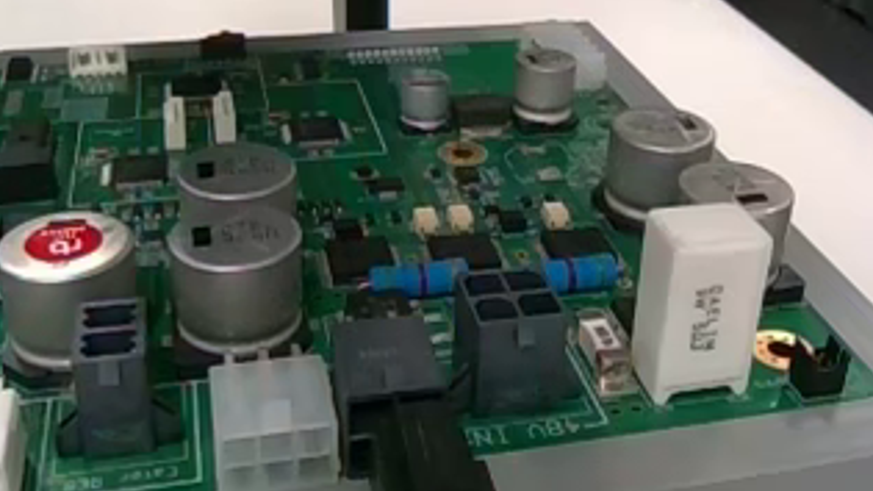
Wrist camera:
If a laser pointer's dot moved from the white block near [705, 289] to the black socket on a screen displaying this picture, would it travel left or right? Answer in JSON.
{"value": "left"}

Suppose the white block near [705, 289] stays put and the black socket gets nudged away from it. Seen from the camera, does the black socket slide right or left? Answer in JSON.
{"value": "left"}

